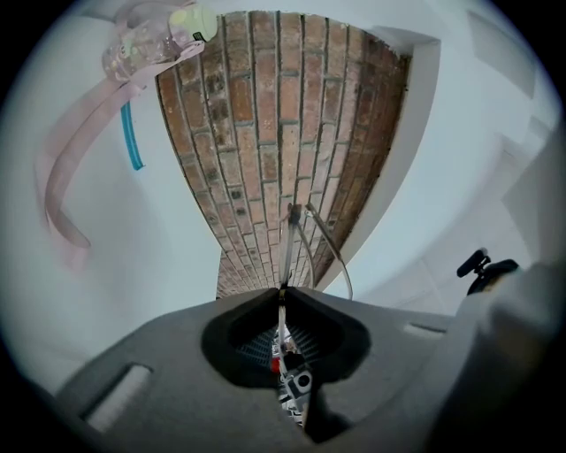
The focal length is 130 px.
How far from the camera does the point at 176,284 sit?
10.87 inches

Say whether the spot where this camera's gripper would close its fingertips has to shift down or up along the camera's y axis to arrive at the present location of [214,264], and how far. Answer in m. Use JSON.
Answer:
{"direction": "down", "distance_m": 0.112}

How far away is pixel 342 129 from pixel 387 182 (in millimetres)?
249

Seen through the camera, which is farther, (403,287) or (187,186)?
(403,287)

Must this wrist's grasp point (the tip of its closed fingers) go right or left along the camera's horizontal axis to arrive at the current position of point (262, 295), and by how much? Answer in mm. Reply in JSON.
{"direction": "left", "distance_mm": 24}

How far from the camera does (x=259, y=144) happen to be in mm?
335

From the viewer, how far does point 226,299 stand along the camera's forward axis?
7.7cm

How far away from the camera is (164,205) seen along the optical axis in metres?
0.259

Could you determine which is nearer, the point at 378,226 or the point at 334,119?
the point at 334,119

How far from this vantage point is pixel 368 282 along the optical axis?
2.838 ft

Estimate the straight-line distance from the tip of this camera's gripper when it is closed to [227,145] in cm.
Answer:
37.8

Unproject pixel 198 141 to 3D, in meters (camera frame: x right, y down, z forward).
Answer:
(-0.231, -0.225, 0.285)

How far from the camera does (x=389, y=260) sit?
632 mm

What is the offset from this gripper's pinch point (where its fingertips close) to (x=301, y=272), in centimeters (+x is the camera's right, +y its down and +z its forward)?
(12.3, 32.9, 94.0)

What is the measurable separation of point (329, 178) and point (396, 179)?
0.236 metres

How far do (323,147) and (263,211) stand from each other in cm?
31.3

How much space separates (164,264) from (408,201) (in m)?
0.777

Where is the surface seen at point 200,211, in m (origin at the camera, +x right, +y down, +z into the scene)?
(-0.308, -0.049, 0.437)

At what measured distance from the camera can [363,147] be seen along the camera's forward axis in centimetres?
38.8

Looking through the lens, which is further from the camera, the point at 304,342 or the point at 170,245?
the point at 170,245

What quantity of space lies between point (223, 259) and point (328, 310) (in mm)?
759

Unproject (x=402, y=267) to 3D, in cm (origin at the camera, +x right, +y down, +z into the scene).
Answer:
(66.4, 24.0, 59.0)

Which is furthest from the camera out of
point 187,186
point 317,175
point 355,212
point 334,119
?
point 355,212

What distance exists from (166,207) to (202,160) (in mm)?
163

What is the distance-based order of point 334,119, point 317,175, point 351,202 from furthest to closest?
point 351,202 → point 317,175 → point 334,119

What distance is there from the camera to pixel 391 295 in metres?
0.672

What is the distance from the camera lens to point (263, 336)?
82 millimetres
